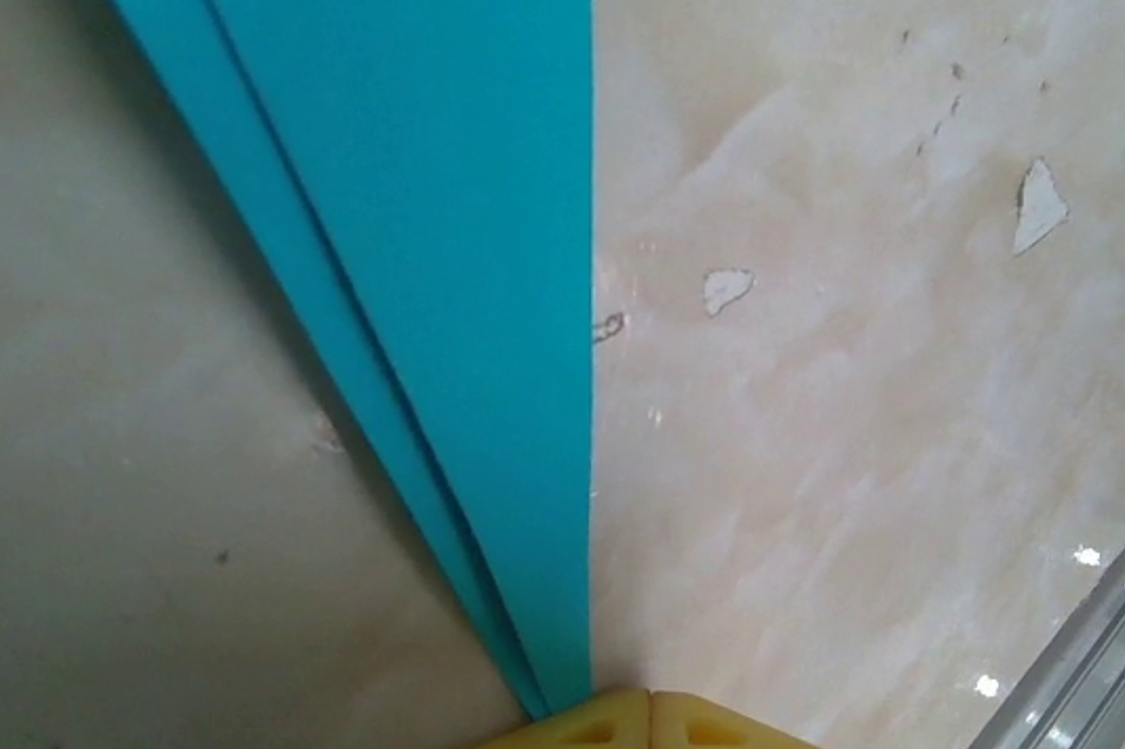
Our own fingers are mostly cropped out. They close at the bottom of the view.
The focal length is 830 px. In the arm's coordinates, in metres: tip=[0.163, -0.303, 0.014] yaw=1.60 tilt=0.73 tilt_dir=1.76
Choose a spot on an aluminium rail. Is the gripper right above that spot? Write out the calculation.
Aluminium rail: at (1121, 638)
Going straight down, the gripper lands at: (639, 728)
Gap right in the picture ~ 0.159 m
Gap up in the picture ~ -0.057 m, ignoring height (the point only appears above the landing spot because of the viewpoint)
Picture right, in the arm's axes = (cos(yaw), sin(yaw)) = (cos(1.60), sin(1.60)) = (-0.029, 1.000)
Picture up, in the arm's axes = (-sin(yaw), cos(yaw)) = (-1.000, -0.029)
Move = gap right * picture right + gap up * picture up = 0.159 * (-0.029, 1.000) + (-0.057) * (-1.000, -0.029) = (0.052, 0.161) m
Goal = tip + move = (0.163, -0.303) + (0.052, 0.161) = (0.215, -0.142) m
Distance to move = sqrt(0.052**2 + 0.161**2) = 0.169 m
Lined up (within 0.02 m)? 0.169 >= 0.02, so no
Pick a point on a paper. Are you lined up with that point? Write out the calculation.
Paper: at (404, 237)
Going straight down, the gripper lands at: (639, 728)
Gap right in the picture ~ -0.024 m
Gap up in the picture ~ 0.057 m
Picture right, in the arm's axes = (cos(yaw), sin(yaw)) = (cos(1.60), sin(1.60)) = (-0.029, 1.000)
Picture up, in the arm's axes = (-sin(yaw), cos(yaw)) = (-1.000, -0.029)
Move = gap right * picture right + gap up * picture up = -0.024 * (-0.029, 1.000) + 0.057 * (-1.000, -0.029) = (-0.056, -0.026) m
Goal = tip + move = (0.163, -0.303) + (-0.056, -0.026) = (0.107, -0.329) m
Distance to move = sqrt((-0.056)**2 + (-0.026)**2) = 0.062 m
Lined up (within 0.02 m)? 0.062 >= 0.02, so no
